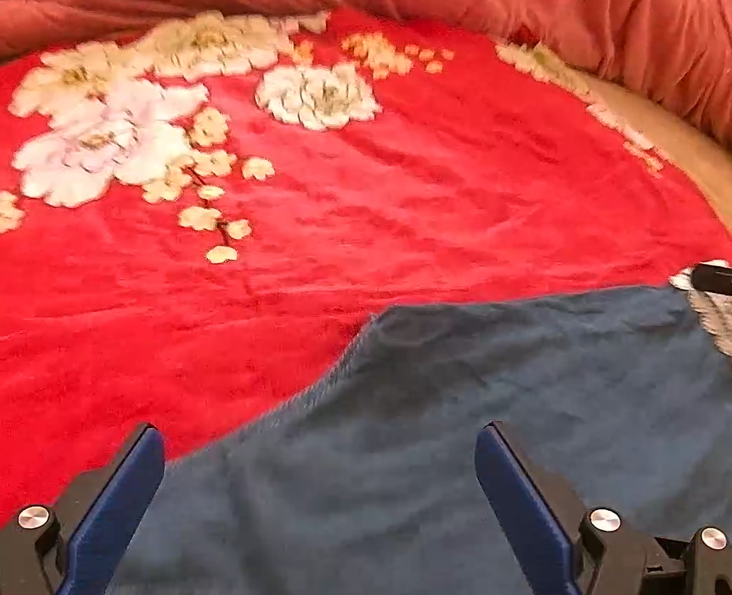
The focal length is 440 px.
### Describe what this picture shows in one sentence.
A gripper with two blue-padded fingers is above a dark blue-grey cloth lying on a bright red fabric decorated with pale flowers.

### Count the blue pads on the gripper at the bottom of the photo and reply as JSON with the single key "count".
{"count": 2}

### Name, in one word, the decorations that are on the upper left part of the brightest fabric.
Flowers

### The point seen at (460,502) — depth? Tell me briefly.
The point seen at (460,502) sits about 153 mm away.

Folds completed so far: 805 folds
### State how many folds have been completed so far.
805 folds

